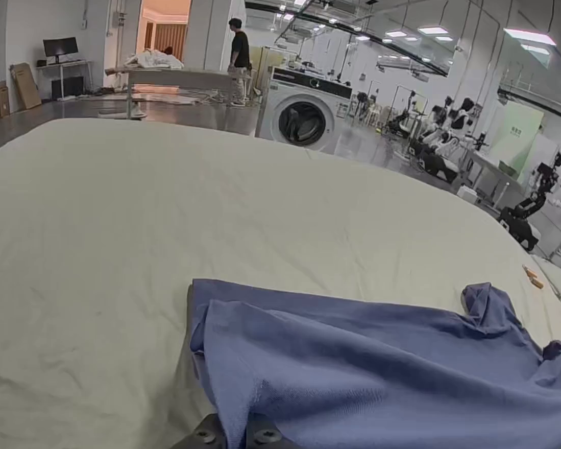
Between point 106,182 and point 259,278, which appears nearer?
point 259,278

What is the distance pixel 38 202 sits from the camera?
0.40m

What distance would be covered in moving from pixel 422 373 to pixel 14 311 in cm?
40.5

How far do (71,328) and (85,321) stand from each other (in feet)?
0.06

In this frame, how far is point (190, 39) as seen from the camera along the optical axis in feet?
18.37

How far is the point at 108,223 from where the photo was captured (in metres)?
0.39

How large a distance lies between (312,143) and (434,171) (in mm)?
3453

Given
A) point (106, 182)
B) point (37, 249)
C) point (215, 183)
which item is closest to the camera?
point (37, 249)

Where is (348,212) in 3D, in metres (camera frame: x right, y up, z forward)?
(0.154, 0.030, 0.651)

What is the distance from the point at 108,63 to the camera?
16.684 feet

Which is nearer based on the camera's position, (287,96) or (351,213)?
(351,213)

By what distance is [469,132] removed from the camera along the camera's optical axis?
14.219ft

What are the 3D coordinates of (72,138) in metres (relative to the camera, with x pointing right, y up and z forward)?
(-0.598, 0.296, 0.702)

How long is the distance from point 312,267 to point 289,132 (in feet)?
6.36

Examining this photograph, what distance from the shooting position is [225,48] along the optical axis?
234.77 inches

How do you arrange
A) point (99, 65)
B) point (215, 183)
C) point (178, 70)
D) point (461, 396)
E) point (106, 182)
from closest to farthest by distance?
point (461, 396) → point (106, 182) → point (215, 183) → point (178, 70) → point (99, 65)

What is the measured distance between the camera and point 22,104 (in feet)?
11.28

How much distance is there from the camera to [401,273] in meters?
0.49

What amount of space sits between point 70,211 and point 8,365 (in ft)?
0.97

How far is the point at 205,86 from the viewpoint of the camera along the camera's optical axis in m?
1.90

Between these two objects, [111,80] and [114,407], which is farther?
[111,80]

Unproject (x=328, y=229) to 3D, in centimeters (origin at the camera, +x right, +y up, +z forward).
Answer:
(9.2, -0.8, 55.3)

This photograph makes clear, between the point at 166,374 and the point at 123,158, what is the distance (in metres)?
0.57
